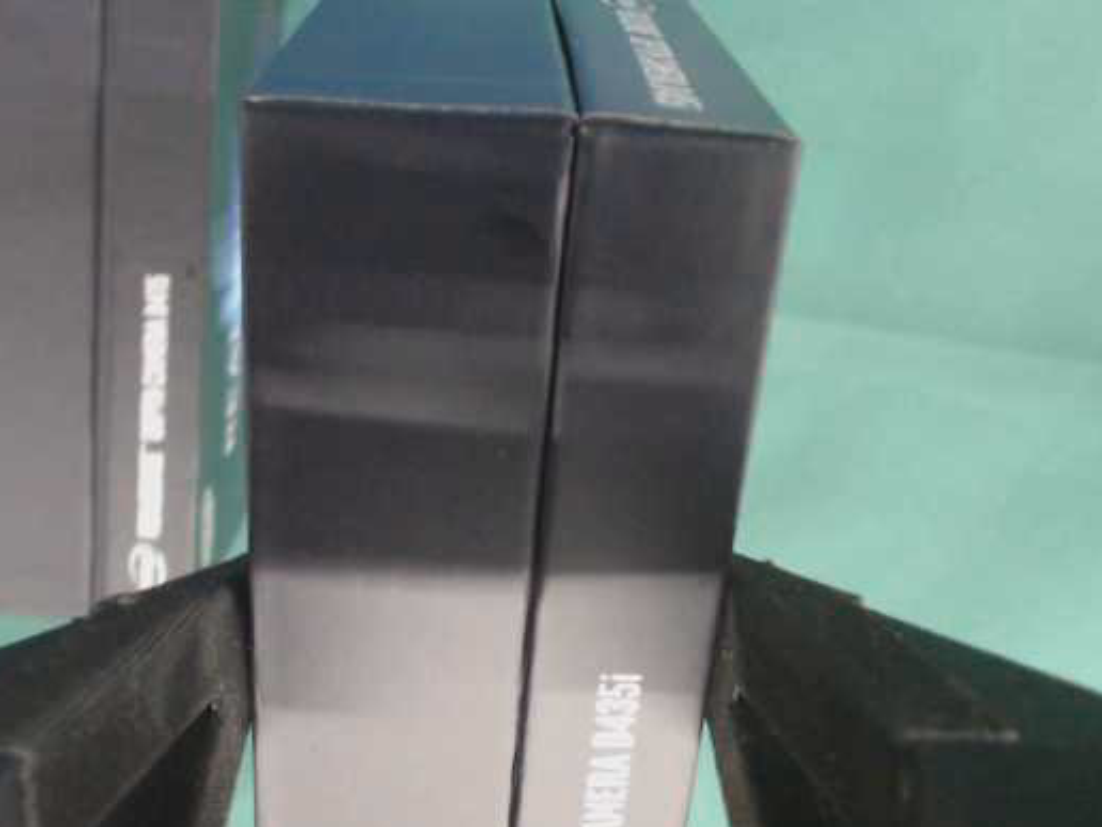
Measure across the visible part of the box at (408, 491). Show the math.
Actual span ≈ 2.6 cm
Opposite edges: (253, 491), (537, 491)
Span in the image = 537 − 253 = 284 px
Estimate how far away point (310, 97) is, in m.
0.109
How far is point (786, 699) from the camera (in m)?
0.120
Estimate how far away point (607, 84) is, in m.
0.121
